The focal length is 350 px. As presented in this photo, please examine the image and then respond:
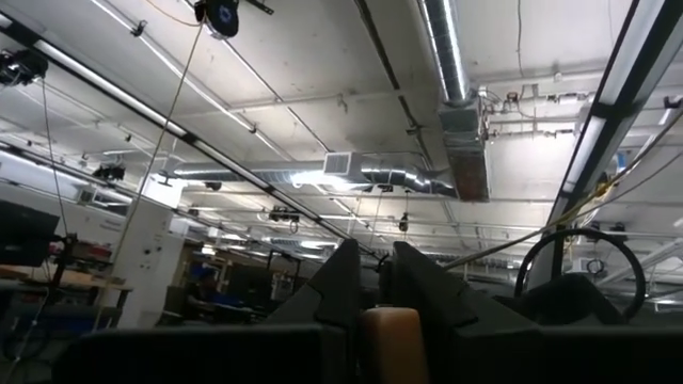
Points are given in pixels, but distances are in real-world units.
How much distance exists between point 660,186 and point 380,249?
3760 millimetres

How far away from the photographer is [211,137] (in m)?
4.365

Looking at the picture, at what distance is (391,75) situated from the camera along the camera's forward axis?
9.508 ft

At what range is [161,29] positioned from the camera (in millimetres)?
2818

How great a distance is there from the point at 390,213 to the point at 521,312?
5261 mm

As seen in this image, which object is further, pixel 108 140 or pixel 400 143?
pixel 108 140

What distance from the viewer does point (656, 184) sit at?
3483 millimetres

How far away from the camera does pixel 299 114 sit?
3.656 metres

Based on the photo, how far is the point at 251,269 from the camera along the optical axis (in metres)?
4.276

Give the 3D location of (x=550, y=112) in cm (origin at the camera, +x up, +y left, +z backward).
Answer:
(70.0, -174.0, -290.3)

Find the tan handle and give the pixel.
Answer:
[390,336]

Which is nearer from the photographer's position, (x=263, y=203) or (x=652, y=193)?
(x=652, y=193)

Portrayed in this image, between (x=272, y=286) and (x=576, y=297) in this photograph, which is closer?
(x=576, y=297)

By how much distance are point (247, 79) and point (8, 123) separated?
3.836 m

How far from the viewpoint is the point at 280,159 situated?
4558mm

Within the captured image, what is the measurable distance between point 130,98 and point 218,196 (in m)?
3.254

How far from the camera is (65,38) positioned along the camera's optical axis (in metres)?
3.100

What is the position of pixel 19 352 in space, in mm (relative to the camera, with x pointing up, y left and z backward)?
(-1330, 2743, -2899)
